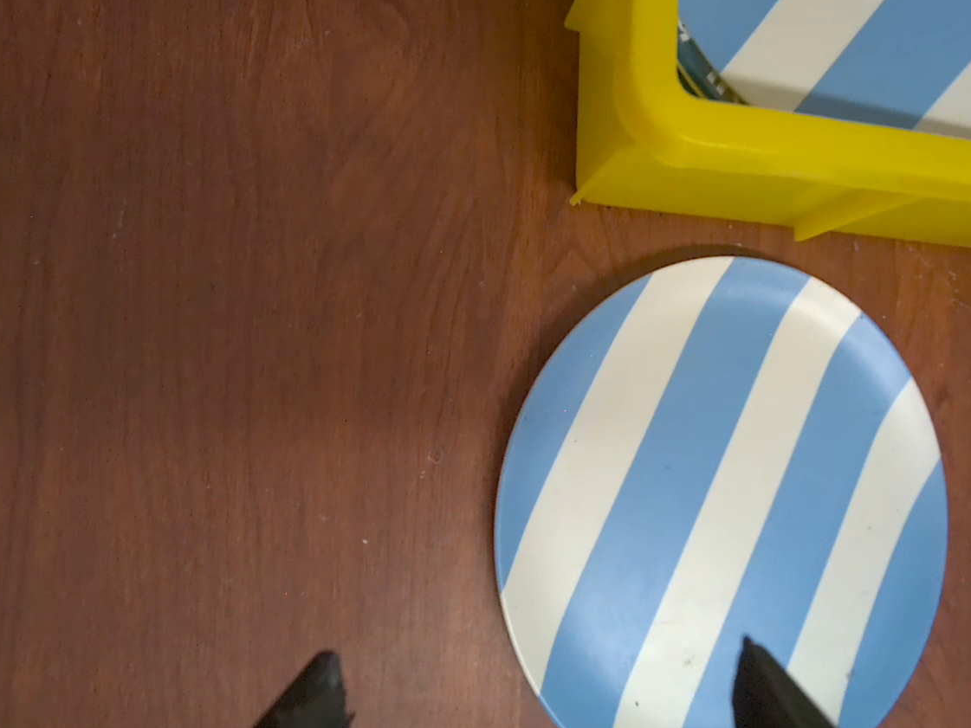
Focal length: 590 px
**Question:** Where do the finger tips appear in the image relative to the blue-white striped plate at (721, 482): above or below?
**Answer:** Below

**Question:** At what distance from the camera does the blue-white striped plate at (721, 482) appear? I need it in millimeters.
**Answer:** 244

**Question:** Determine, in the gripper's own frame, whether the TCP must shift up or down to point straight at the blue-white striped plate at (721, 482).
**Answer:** down

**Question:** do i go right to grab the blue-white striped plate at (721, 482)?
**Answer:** Yes

